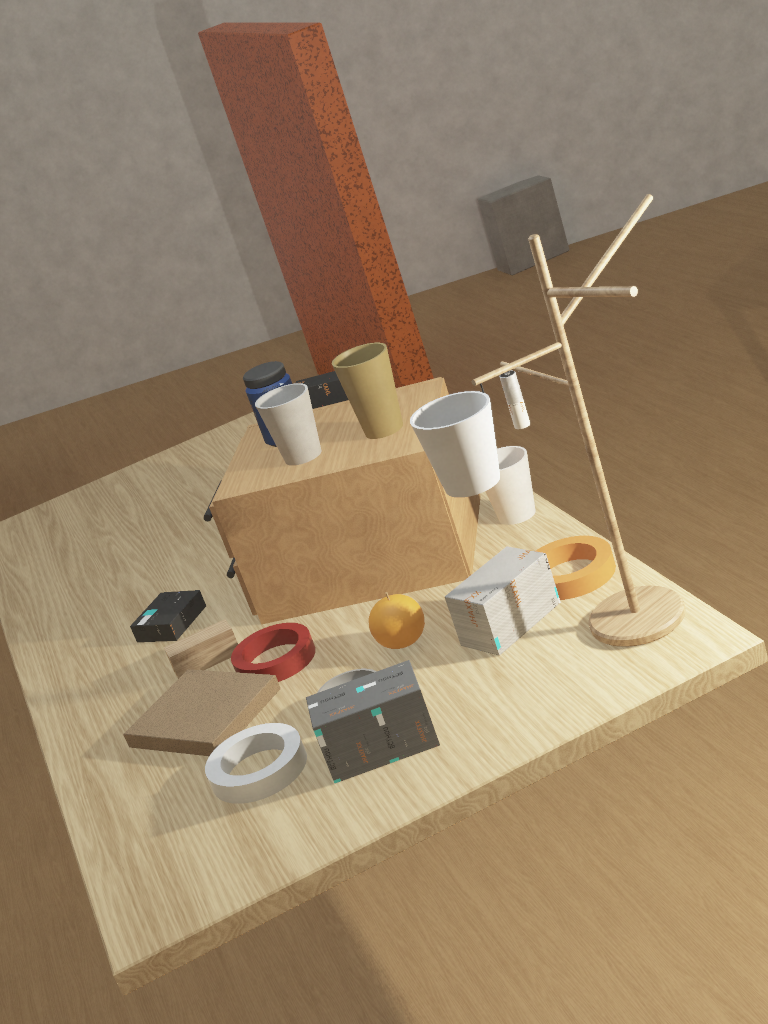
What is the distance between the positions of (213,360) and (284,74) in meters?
1.718

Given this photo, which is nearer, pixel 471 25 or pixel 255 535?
pixel 255 535

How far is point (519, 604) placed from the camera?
1.700 m

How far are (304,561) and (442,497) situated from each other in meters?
0.206

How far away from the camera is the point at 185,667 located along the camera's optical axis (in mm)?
1866

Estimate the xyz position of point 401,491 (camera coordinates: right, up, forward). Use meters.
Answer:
(0.022, 0.026, 1.826)

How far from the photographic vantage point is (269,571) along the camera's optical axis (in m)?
1.901

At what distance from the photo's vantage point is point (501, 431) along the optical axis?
382.9cm

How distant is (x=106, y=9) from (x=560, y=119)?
1.548m

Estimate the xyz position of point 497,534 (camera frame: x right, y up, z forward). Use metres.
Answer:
(0.154, -0.030, 1.962)

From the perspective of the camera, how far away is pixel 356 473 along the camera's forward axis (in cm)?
182.2

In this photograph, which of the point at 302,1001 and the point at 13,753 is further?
the point at 13,753

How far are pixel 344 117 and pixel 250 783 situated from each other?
2355 millimetres

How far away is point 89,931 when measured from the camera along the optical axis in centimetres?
247.0

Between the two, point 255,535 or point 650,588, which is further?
point 255,535

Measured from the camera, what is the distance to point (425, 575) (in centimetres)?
187.9

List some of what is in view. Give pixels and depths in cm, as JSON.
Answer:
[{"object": "cup", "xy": [291, 422], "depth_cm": 185.2}]

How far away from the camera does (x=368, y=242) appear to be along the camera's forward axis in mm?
3675
